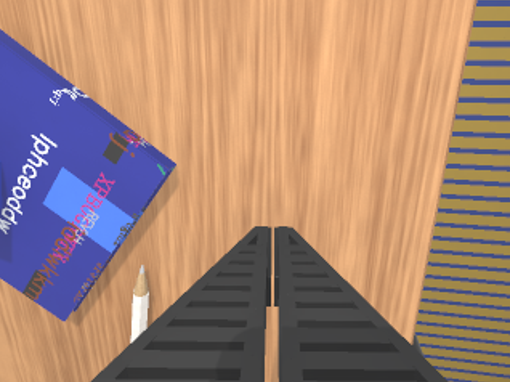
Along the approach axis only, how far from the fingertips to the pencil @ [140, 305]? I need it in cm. 5.6 centimeters forward.
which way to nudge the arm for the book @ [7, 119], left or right Pretty sure it's left.
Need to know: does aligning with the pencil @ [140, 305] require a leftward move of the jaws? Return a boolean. true
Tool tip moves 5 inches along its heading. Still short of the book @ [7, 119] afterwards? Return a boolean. false
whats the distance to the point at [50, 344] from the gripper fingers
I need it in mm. About 235 millimeters from the point at [50, 344].
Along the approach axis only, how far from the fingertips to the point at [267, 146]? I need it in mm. Approx. 64 millimeters.
